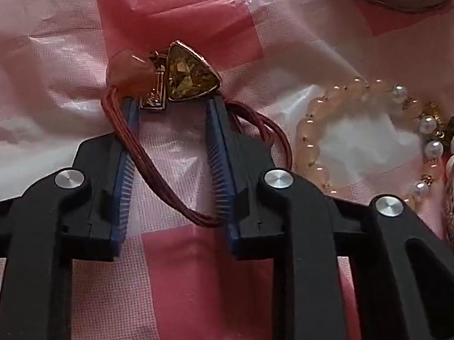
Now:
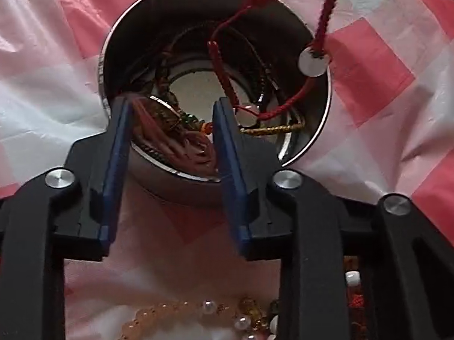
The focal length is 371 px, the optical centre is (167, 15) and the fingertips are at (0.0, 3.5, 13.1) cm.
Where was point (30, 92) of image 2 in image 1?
out of view
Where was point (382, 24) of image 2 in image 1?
out of view
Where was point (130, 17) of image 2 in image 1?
out of view
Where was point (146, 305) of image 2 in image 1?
[338, 83]
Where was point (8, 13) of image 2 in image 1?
out of view
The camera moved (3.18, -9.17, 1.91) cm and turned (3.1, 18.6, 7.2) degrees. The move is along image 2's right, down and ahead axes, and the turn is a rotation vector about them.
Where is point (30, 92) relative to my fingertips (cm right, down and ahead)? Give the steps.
Same point in image 1: out of view, so can't triangulate
Depth by eye ≈ 17.0 cm
Right of the camera ≈ -6.7 cm
Down from the camera ≈ 3.8 cm
From the fingertips = (right, down, depth) − fingertips = (-6.7, 3.8, 17.0) − (0.0, 3.5, 13.1) = (-6.7, 0.3, 3.9) cm
Between the fingers? no
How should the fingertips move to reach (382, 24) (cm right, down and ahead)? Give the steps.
Same point in image 1: out of view, so can't triangulate
Depth by eye ≈ 21.4 cm
Right of the camera ≈ 14.1 cm
Down from the camera ≈ 0.6 cm
From the fingertips = (right, down, depth) − fingertips = (14.1, 0.6, 21.4) − (0.0, 3.5, 13.1) = (14.1, -2.9, 8.3) cm
Between the fingers? no
